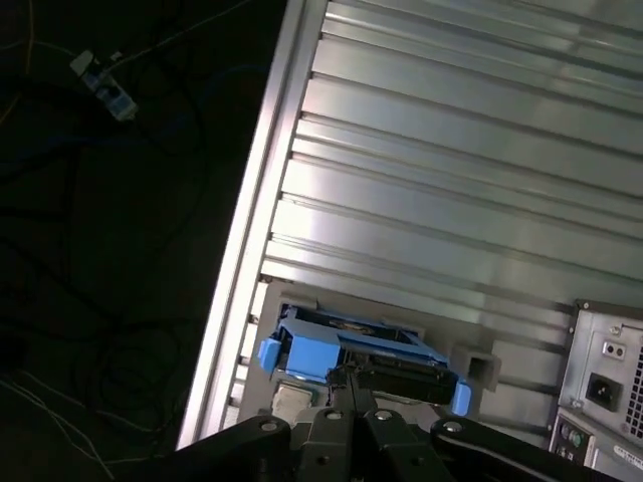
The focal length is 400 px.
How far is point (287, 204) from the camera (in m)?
0.375
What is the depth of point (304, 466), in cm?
8.5
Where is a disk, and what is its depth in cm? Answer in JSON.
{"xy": [410, 378], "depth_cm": 21.9}
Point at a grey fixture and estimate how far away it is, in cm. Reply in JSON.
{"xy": [482, 366], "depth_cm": 34.4}
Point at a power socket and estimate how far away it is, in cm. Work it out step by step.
Position in the image: (603, 387)
Edges: (587, 387), (619, 397)
Apparent span = sqrt((619 - 587)**2 + (397 - 387)**2) = 34 px
Physical span ~ 2.7 cm
Depth = focal length * physical span / apparent span = 400 * 2.7 / 34 = 31.8 cm
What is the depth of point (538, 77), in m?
0.384
